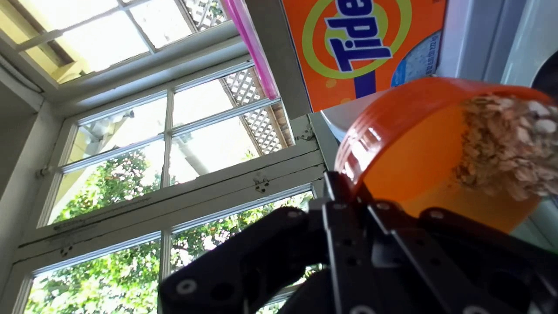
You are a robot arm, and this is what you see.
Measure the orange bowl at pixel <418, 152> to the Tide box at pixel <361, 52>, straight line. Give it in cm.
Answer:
roughly 24.9 centimetres
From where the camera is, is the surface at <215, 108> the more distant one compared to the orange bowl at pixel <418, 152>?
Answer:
yes
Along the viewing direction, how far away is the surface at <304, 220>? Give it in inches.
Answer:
roughly 4.7 inches
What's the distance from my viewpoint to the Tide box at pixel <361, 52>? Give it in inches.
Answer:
roughly 16.2 inches
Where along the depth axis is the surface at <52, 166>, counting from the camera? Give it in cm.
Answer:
roughly 128.9 centimetres
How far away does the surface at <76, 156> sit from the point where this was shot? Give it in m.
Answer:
roughly 1.370 metres
